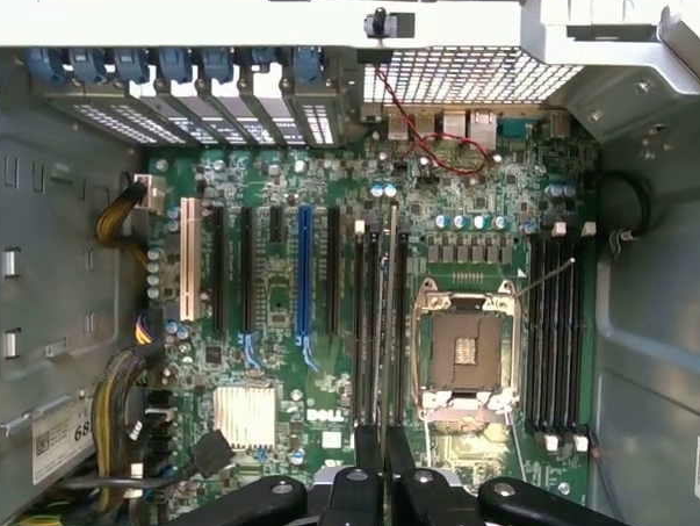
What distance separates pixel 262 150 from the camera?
1.081ft

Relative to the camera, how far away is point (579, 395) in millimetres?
327

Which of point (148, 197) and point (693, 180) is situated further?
point (148, 197)

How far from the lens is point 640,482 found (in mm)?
273

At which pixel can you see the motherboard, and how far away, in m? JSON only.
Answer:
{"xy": [276, 298], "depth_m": 0.332}

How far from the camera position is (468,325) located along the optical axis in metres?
0.328

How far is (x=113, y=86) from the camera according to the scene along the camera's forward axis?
0.720 ft

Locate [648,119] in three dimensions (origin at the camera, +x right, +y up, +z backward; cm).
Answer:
(14.7, 7.1, -22.5)

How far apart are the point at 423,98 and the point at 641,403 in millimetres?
228

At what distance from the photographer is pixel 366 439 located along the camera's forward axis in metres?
0.127

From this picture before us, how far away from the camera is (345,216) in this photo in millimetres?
329

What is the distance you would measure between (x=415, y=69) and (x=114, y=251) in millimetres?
221

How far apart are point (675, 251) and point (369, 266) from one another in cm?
18.1

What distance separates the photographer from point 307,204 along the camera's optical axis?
1.080ft

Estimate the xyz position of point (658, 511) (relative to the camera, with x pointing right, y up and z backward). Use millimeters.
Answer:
(175, -141, -257)

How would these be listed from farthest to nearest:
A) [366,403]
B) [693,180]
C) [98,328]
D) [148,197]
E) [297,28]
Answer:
[366,403], [148,197], [98,328], [693,180], [297,28]

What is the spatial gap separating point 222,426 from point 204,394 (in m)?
0.028

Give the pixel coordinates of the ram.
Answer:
[388, 298]

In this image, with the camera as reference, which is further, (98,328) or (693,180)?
(98,328)
